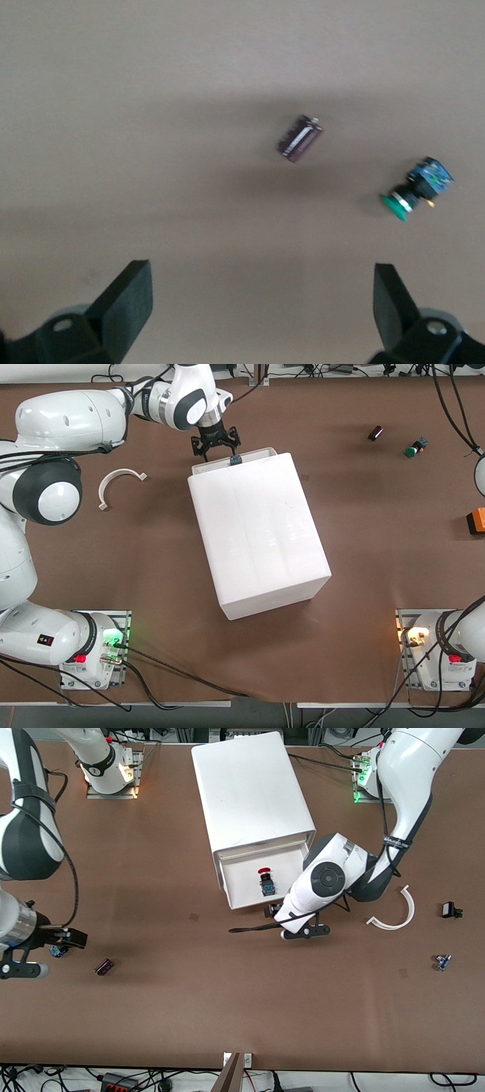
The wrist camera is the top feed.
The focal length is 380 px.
**How far must the arm move sideways so the gripper is aligned with the green-capped pushbutton seen at [415, 190] (centimetres)?**
right by 16.0

**How far is the green-capped pushbutton seen at [415, 190] beyond where the jaws currently end, along the gripper axis (centimetres)? Number only.**
27.5

